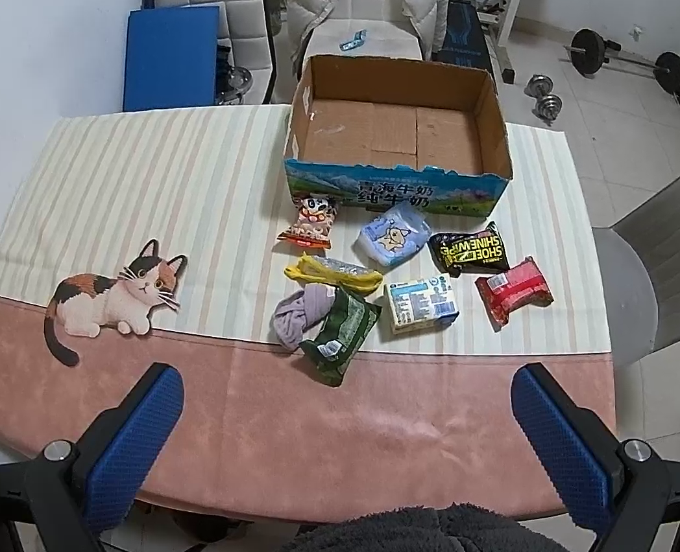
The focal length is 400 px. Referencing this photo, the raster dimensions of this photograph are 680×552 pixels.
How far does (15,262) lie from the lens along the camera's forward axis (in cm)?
57.8

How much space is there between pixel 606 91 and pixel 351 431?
2.351 metres

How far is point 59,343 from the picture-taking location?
1.727ft

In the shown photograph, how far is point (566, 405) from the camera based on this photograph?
89 millimetres

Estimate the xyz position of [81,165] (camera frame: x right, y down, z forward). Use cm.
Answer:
(-52.7, -21.4, 66.4)

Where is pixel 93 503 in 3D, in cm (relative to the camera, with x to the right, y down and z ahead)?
(-5.5, 5.3, 6.7)

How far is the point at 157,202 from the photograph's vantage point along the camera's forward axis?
0.629 metres

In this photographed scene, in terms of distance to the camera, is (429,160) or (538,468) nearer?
(538,468)

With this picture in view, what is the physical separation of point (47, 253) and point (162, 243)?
0.826 feet

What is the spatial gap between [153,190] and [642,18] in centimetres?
284.2

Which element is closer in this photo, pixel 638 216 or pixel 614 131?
pixel 638 216

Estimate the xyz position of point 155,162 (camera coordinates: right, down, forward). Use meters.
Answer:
(-0.343, -0.206, 0.662)

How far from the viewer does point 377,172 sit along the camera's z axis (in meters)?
0.527

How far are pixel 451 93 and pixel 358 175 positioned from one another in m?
0.287

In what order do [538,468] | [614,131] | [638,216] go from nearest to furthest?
[538,468] < [638,216] < [614,131]

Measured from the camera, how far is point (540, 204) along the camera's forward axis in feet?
2.058

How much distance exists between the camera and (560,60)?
6.036 feet

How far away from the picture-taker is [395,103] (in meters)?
0.694

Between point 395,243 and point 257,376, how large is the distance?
26.9 centimetres

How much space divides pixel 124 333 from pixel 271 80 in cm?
95.4

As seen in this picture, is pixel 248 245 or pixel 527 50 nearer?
pixel 248 245

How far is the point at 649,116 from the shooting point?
1.710 metres

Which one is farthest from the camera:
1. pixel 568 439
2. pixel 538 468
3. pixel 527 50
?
pixel 527 50
